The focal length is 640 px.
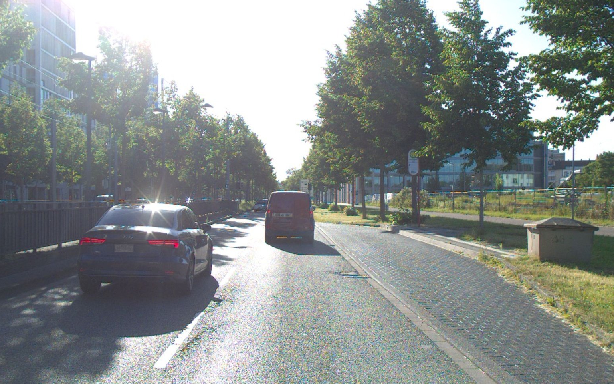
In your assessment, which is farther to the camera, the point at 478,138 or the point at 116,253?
the point at 478,138

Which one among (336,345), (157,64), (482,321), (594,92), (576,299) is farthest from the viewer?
(157,64)

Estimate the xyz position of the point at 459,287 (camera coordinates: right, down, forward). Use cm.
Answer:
(262, 156, 1107)

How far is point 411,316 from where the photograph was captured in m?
8.64

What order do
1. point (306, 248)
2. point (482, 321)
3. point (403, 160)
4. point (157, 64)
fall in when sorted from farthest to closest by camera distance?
point (403, 160), point (157, 64), point (306, 248), point (482, 321)

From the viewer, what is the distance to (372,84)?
97.7 feet

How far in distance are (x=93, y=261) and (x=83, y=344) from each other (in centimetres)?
247

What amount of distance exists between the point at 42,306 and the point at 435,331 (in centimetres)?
541

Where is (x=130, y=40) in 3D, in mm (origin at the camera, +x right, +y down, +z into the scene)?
(-5803, -4716, 21161)

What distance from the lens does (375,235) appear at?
25.9m

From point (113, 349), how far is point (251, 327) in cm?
181

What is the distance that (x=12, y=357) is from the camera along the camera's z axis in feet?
20.1

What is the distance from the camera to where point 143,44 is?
21.8m

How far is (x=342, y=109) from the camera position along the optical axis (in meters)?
40.8

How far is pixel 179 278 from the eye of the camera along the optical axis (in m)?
9.39

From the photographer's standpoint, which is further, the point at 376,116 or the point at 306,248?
the point at 376,116

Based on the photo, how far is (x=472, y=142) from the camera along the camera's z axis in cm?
2214

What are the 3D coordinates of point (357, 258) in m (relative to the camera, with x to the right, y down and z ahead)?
(1.34, 1.66, 16.99)

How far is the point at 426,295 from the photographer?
10254mm

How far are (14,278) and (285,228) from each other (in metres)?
12.0

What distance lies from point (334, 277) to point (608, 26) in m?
6.66

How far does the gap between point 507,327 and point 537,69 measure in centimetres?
629

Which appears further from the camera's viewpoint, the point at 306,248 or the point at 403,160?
the point at 403,160
